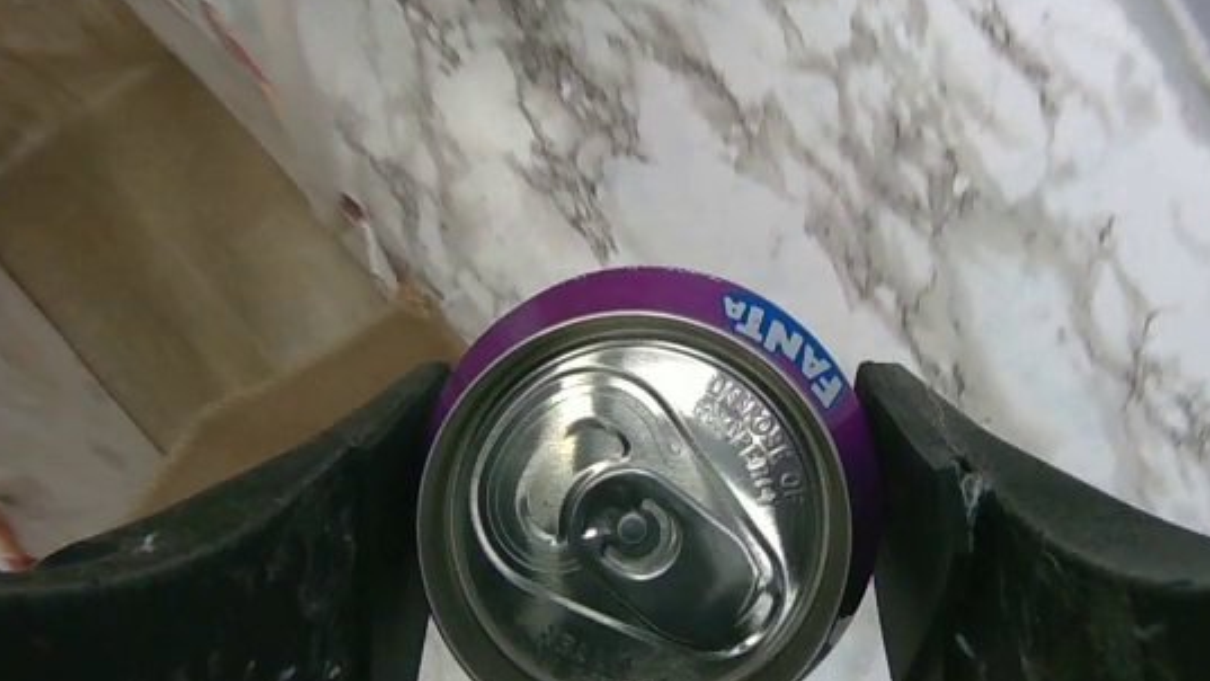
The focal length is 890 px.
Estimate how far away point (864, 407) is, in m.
0.13
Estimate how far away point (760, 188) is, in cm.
43.8
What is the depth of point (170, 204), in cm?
39.3
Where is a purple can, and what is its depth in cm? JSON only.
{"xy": [652, 490], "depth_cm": 10.8}
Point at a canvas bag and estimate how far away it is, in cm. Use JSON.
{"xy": [165, 208], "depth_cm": 39.2}
